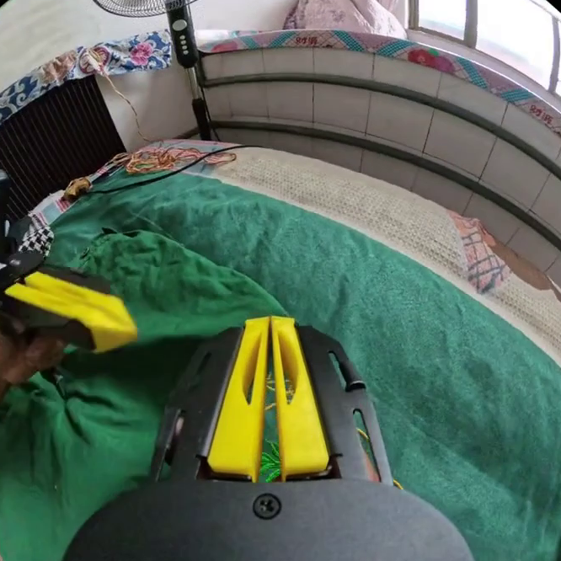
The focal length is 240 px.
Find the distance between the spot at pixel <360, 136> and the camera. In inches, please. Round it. 42 in
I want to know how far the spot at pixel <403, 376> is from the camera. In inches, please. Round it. 11 in
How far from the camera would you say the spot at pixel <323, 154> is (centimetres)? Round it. 122 cm
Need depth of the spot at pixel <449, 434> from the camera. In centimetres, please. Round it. 22 cm
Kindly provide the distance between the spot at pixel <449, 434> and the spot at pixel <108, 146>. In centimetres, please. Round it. 157 cm
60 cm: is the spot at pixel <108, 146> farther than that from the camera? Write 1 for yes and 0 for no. 1
